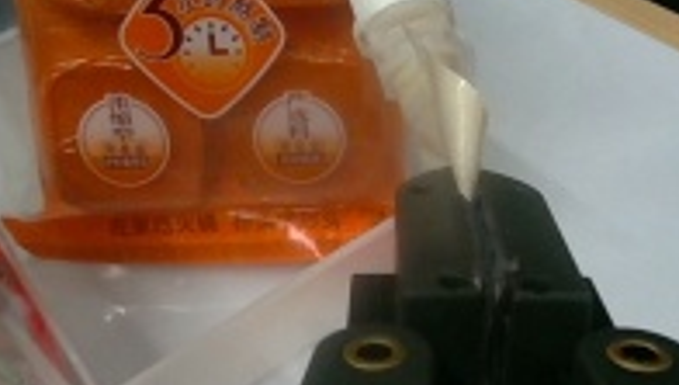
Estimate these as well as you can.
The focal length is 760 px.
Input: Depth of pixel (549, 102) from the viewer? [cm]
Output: 38.1 cm
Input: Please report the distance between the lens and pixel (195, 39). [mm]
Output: 282 mm
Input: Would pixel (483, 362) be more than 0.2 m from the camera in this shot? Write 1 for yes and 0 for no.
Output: 0
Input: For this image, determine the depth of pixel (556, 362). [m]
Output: 0.080 m
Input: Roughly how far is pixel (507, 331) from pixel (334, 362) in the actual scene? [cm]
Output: 1.9 cm
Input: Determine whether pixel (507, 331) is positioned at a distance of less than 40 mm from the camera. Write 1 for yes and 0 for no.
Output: 0
